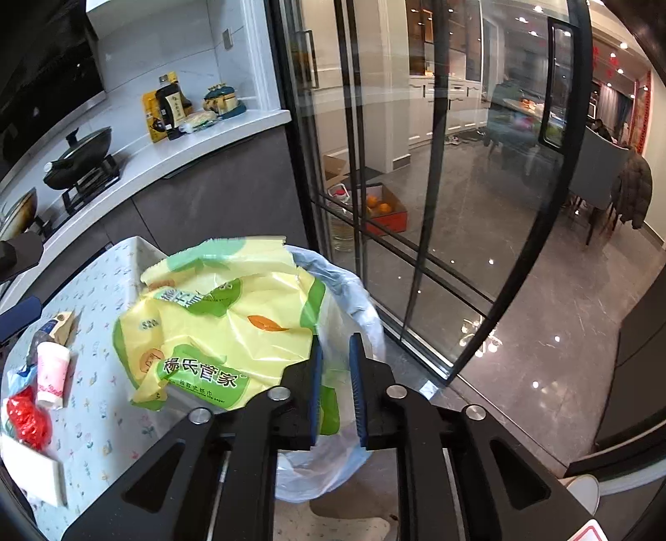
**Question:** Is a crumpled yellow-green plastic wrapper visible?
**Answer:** Yes.

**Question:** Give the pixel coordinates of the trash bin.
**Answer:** (x=354, y=291)

